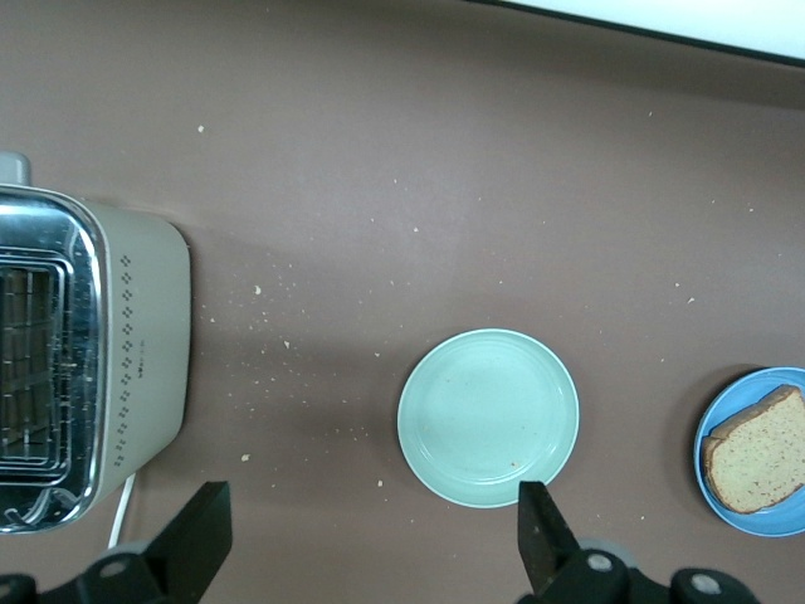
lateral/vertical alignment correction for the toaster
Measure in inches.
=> The gripper is lined up with the toaster once it moves 8.2 in left and 2.8 in up.
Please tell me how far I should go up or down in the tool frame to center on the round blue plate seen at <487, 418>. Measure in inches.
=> The gripper's vertical error to the round blue plate seen at <487, 418>, expressed in its own frame, is 3.7 in down.
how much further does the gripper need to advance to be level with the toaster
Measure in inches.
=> For the fingertips to be even with the toaster, the arm must advance 7.0 in.
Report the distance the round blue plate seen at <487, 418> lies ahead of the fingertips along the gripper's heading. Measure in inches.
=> In the gripper's forward direction, the gap from the tips to the round blue plate seen at <487, 418> measures 14.6 in.
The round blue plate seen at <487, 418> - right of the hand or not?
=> yes
